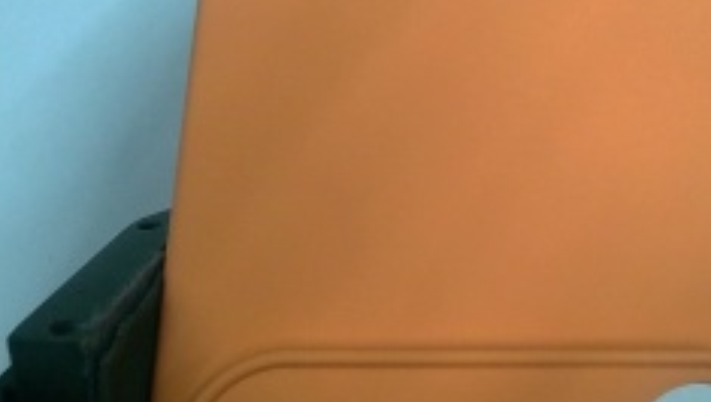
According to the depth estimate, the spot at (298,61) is 79 mm from the camera.
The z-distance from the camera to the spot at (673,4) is 79 mm.
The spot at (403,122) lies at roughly 76 mm from the camera.
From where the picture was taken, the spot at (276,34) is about 80 mm away.
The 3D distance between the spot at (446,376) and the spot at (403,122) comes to 29 mm.
